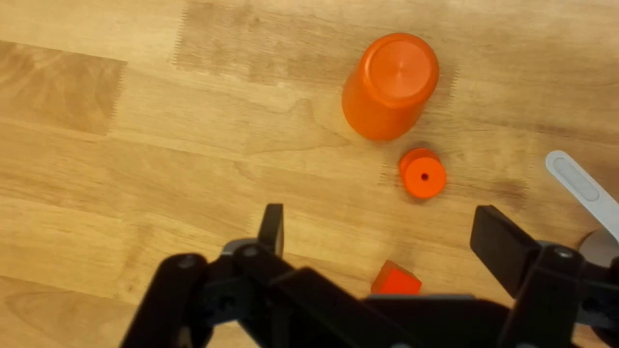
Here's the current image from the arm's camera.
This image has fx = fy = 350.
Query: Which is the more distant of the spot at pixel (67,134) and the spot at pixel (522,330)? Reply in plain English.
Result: The spot at pixel (67,134).
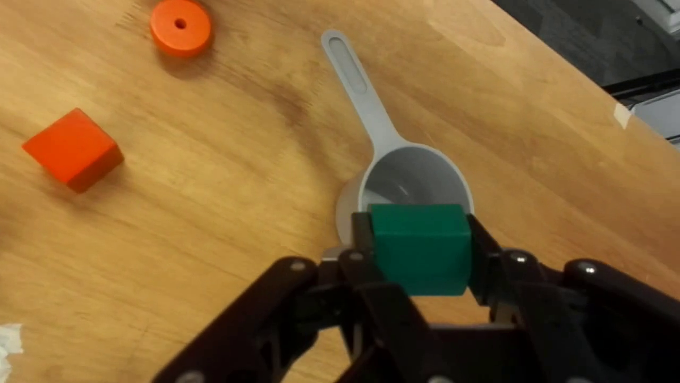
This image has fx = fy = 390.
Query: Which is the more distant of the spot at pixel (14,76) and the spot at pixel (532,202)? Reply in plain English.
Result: The spot at pixel (532,202).
